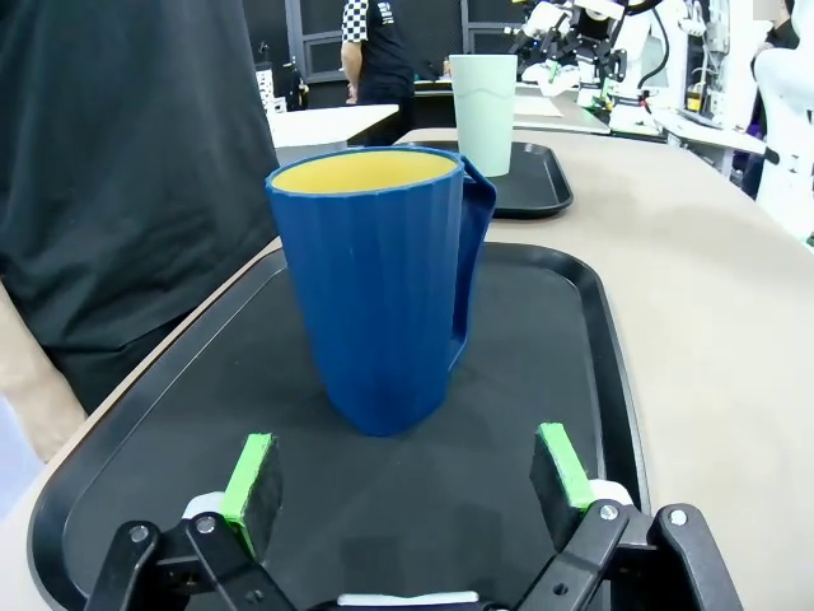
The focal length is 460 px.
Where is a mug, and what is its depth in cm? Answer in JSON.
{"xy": [380, 288], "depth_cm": 16.9}
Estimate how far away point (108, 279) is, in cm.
33.3
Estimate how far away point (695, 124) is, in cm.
183.7
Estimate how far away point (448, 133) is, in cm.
83.4
